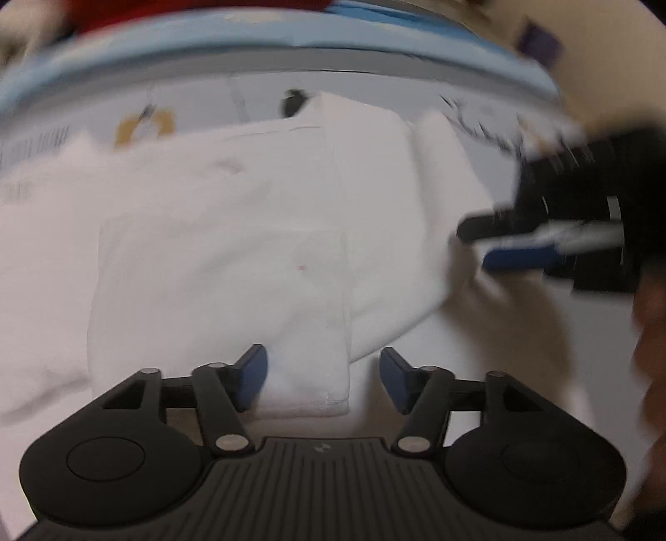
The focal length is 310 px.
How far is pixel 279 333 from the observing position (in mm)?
168

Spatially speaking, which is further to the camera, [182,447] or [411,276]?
[411,276]

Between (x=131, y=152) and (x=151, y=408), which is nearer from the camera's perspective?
(x=151, y=408)

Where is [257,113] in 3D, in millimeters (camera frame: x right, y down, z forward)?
(-69, -166, 274)

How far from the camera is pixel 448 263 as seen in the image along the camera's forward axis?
210mm

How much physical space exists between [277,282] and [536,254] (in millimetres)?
157

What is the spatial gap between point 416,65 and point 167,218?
50.4 cm

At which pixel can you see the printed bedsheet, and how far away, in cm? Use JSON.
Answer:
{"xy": [416, 87], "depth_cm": 38.9}

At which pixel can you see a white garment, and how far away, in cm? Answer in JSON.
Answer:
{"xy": [233, 233], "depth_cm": 19.4}

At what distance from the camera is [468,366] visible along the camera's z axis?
0.186m

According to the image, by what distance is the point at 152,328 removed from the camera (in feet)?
0.488

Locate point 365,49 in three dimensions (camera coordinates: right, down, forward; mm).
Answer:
(69, -403, 432)

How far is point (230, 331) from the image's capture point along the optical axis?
15.8 centimetres

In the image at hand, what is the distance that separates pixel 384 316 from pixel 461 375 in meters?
0.066

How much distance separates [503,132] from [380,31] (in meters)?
0.328

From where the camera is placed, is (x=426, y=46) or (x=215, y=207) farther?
(x=426, y=46)

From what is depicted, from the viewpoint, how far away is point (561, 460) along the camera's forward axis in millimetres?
43

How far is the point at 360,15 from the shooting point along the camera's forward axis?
1.840ft

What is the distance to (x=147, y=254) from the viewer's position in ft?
0.569
